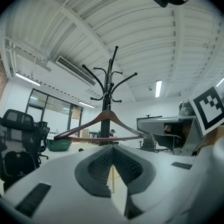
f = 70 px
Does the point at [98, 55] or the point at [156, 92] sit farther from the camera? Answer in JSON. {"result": "point at [156, 92]"}
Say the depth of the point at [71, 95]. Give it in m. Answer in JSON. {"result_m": 5.05}
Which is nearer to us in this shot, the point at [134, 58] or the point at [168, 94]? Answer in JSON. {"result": "point at [134, 58]"}
